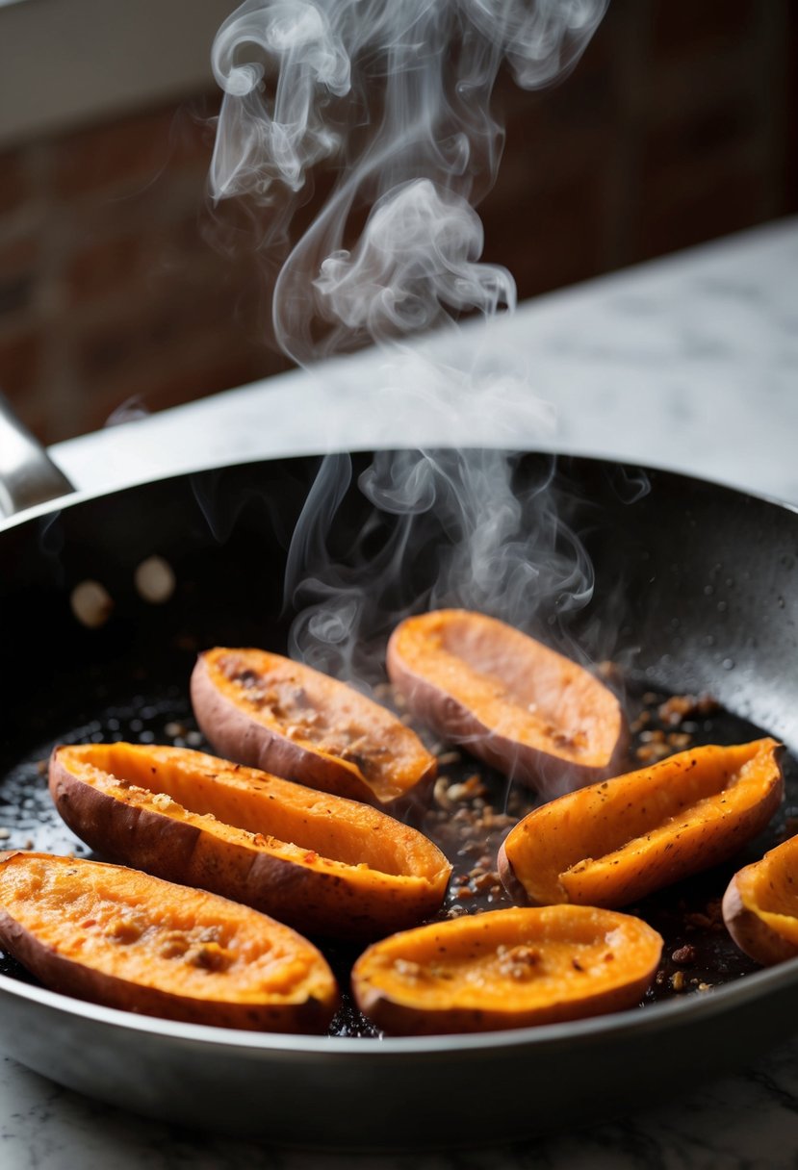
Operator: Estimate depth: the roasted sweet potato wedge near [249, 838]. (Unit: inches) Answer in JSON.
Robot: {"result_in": 23}
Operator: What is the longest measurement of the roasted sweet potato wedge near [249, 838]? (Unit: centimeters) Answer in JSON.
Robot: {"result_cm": 12}
